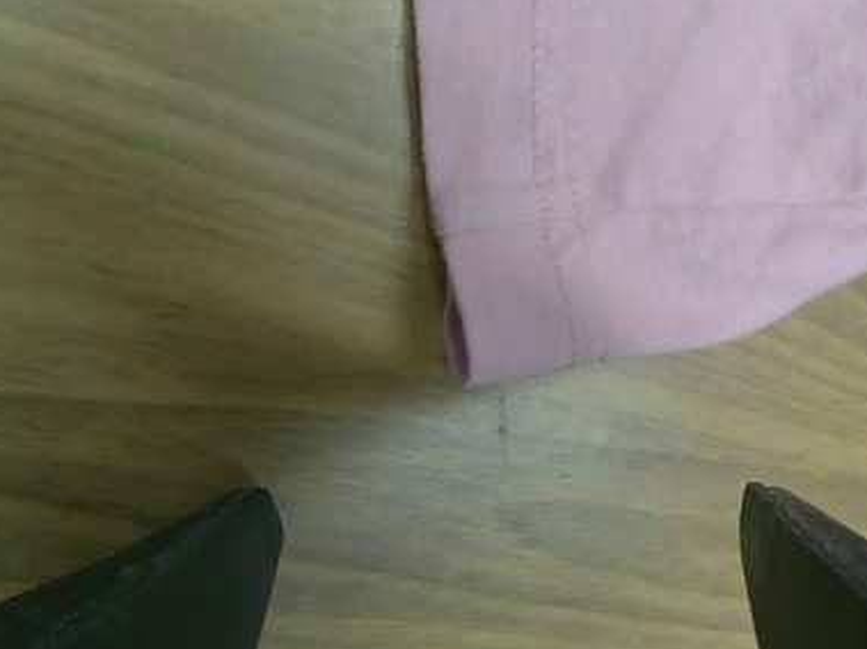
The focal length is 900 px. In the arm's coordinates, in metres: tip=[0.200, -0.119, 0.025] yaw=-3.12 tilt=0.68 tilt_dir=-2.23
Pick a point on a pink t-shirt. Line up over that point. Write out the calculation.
Pink t-shirt: pixel (726, 71)
Where the gripper would land: (463, 460)
Offset right in the picture ≈ 0.050 m
Offset up in the picture ≈ 0.066 m
Picture right, in the arm's axes = (cos(yaw), sin(yaw)) = (cos(-3.12), sin(-3.12)) = (-1.000, -0.022)
Picture up, in the arm's axes = (-sin(yaw), cos(yaw)) = (0.022, -1.000)
Move = offset right × picture right + offset up × picture up = 0.050 × (-1.000, -0.022) + 0.066 × (0.022, -1.000) = (-0.049, -0.067) m
Target = tip + move = (0.200, -0.119) + (-0.049, -0.067) = (0.151, -0.186) m
Length of the move = √((-0.049)² + (-0.067)²) = 0.083 m
Lined up already (within 0.02 m)? 0.083 ≥ 0.02, so no
